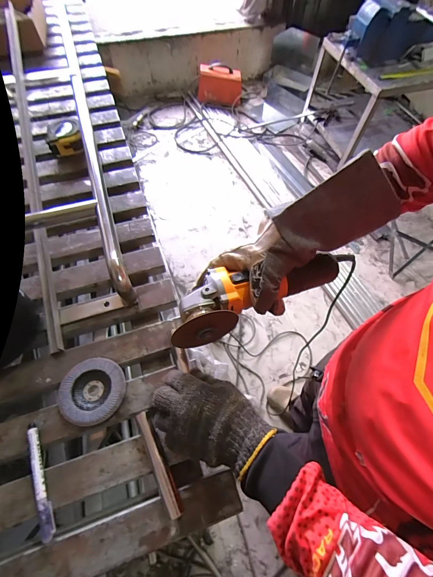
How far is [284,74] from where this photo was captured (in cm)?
207.6

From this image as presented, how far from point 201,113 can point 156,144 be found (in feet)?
1.457

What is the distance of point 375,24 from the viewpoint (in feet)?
4.312

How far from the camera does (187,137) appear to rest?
6.379 feet

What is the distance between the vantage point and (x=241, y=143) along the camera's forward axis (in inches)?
73.93

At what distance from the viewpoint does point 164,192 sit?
5.620ft

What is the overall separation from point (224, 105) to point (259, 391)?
200.4cm

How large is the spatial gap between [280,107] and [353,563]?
8.592 feet

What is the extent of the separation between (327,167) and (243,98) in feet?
2.848

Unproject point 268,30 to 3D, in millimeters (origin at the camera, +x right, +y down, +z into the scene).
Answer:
(379, -1859, 2037)

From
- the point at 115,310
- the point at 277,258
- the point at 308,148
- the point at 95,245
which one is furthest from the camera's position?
the point at 308,148

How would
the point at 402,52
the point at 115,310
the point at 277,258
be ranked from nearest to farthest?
the point at 277,258, the point at 115,310, the point at 402,52

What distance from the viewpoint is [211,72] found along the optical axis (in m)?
1.950

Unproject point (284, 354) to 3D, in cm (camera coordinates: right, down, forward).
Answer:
(30.6, 29.9, 127.7)

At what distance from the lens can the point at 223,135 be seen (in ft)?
6.247

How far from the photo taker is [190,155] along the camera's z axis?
184.6 cm

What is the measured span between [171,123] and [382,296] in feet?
5.745

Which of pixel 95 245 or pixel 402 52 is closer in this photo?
pixel 95 245

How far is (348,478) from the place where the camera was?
0.400m

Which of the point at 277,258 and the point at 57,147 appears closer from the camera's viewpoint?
the point at 277,258

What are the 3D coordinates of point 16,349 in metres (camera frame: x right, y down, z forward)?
(-0.301, 0.092, 0.425)

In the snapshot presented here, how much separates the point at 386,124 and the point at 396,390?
216.6 cm

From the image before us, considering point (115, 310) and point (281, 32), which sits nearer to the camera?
point (115, 310)
